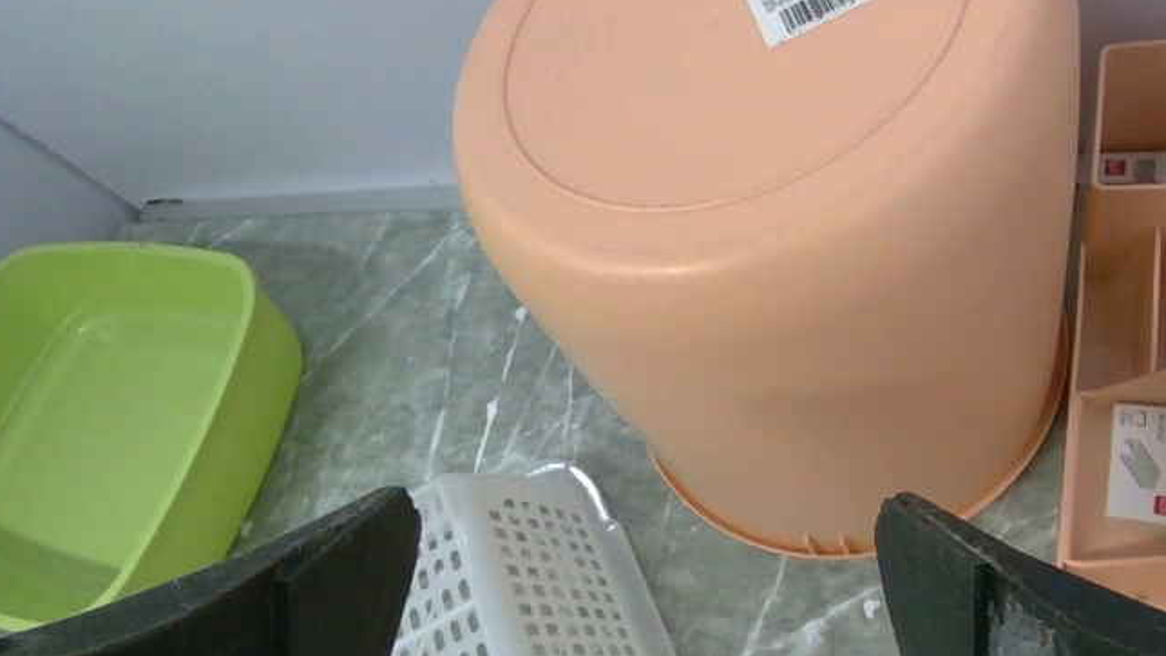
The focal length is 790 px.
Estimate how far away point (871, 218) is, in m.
0.200
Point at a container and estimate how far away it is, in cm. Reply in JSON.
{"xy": [93, 410], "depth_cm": 65.5}
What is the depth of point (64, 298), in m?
0.685
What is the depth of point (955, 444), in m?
0.317
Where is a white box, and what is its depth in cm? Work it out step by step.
Location: (1148, 446)
Edges: (1146, 521), (1150, 407)
Size in the image = √((1150 − 1146)² + (521 − 407)²) = 114 px
Physical size ≈ 5.1 cm
Depth = focal length × physical size / size in the image = 790 × 5.1 / 114 = 35.3 cm
